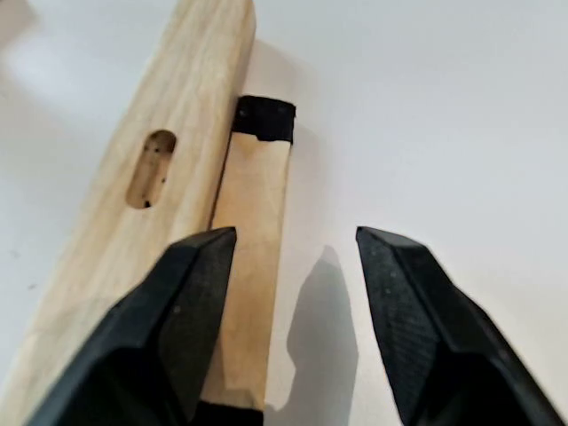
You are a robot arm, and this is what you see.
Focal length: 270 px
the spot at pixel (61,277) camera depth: 3.5 in
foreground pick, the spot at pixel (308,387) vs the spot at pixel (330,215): the spot at pixel (308,387)
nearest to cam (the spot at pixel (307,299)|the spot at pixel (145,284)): the spot at pixel (145,284)
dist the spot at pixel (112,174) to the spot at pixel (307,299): 3.6 in
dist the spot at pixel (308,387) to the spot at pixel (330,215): 2.9 in
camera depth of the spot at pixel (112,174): 4.1 in
